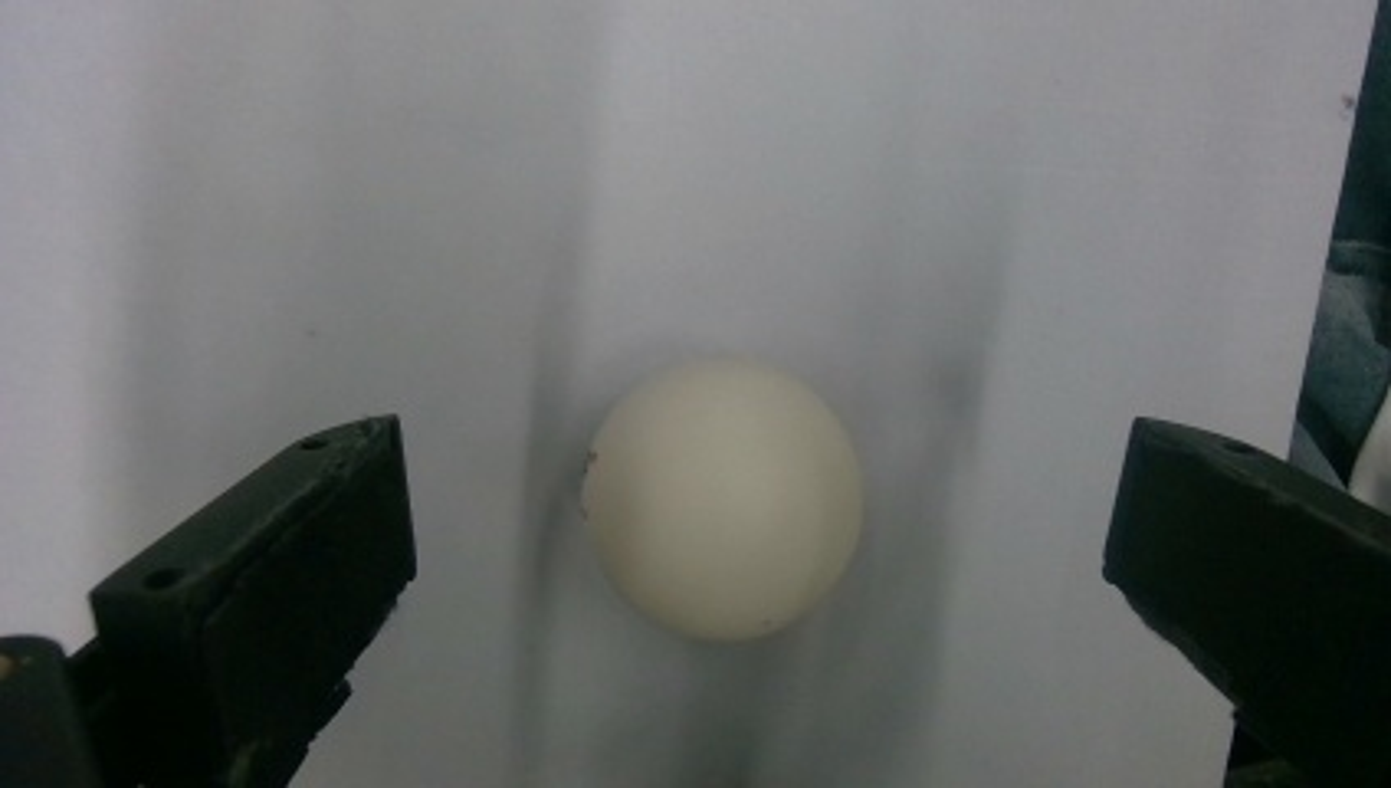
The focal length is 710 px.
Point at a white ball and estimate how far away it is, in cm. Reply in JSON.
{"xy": [723, 481], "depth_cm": 9.1}
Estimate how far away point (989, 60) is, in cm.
11.9
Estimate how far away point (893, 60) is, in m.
0.119
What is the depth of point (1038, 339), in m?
0.125
